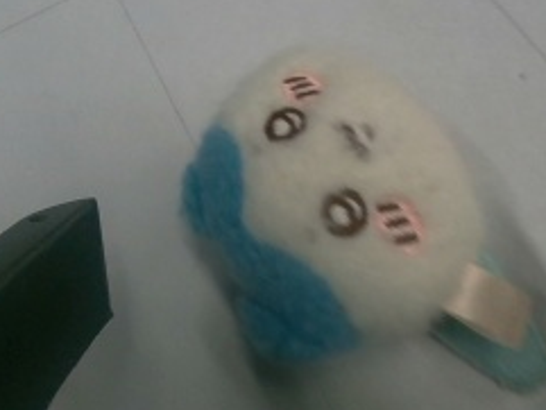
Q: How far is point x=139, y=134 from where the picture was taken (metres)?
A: 0.134 metres
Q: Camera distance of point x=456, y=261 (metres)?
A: 0.086 metres
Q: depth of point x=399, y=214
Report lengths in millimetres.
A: 84 millimetres
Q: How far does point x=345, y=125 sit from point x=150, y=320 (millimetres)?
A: 66 millimetres
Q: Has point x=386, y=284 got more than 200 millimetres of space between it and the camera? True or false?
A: false
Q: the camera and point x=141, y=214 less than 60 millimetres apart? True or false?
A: false
